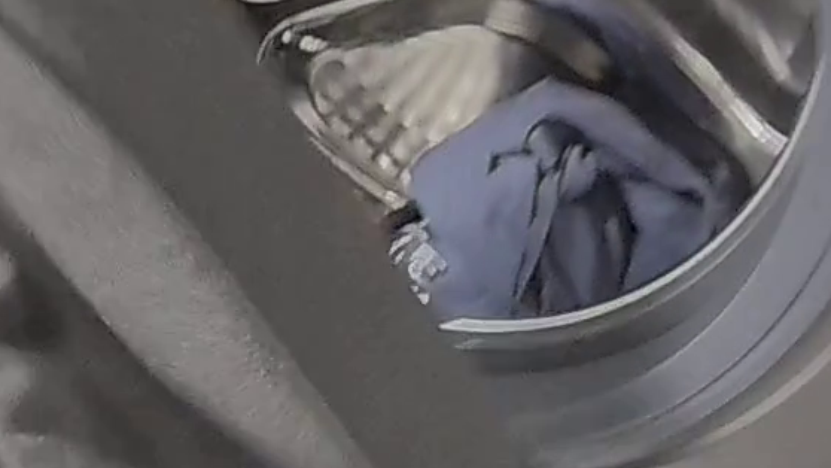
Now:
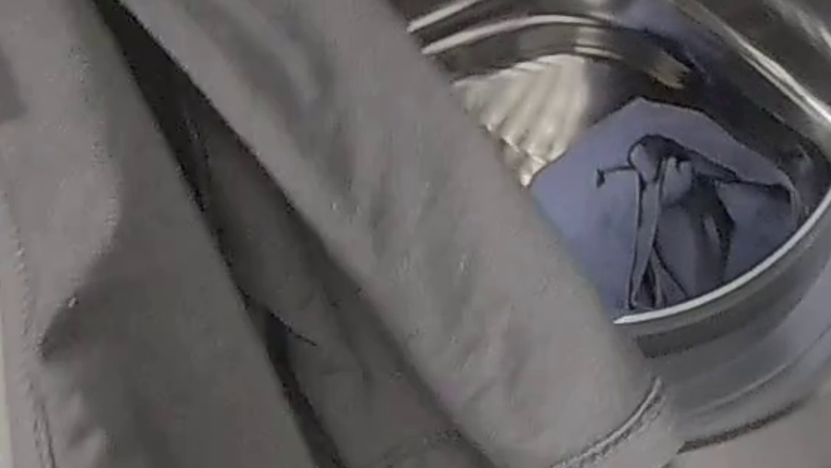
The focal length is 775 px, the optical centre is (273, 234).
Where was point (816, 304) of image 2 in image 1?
[731, 326]
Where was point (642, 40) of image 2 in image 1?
[560, 20]
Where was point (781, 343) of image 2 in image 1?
[683, 369]
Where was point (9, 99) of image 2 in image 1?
moved
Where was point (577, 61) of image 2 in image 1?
[489, 38]
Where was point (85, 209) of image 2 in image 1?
moved
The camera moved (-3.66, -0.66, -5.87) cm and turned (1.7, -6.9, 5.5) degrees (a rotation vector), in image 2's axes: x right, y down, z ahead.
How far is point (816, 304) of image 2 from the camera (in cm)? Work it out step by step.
In image 1: (731, 326)
Lens distortion: too large to triangulate
Depth by eye ≈ 25.7 cm
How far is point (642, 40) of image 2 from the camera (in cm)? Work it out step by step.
In image 1: (560, 20)
Lens distortion: too large to triangulate
Depth by eye ≈ 51.6 cm
